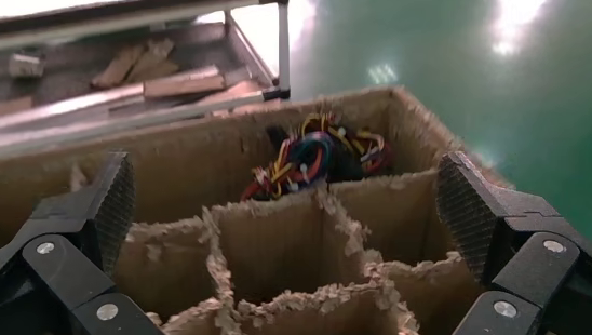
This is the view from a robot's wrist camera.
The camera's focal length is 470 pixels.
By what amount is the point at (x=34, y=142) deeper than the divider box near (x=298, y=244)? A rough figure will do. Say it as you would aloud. seventy-nine centimetres
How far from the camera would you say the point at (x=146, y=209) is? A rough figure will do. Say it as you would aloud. forty-two centimetres
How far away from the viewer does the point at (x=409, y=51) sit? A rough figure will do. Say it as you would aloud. two hundred thirty-seven centimetres
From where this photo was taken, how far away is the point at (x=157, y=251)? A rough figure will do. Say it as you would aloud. thirty-three centimetres
